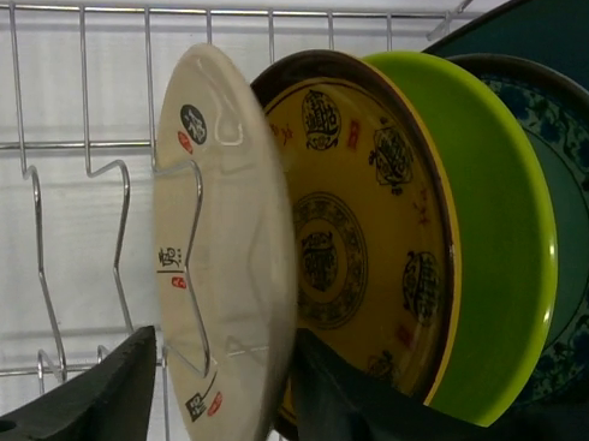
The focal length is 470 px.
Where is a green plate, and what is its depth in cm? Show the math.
Location: (492, 251)
Endpoints: (445, 61), (508, 406)
Span in pixels = √((508 - 445)² + (406 - 61)²) = 351 px
Real span ≈ 10.4 cm
Distance = focal length · real span / span in pixels = 470 · 10.4 / 351 = 13.9 cm
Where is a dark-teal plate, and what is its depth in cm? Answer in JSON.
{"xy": [570, 251], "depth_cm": 15.5}
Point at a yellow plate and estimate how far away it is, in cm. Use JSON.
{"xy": [354, 214], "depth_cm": 16.8}
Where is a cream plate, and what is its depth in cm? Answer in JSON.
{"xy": [227, 274], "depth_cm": 15.8}
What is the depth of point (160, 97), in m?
0.243
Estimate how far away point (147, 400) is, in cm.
13.1
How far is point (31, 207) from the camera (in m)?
0.242
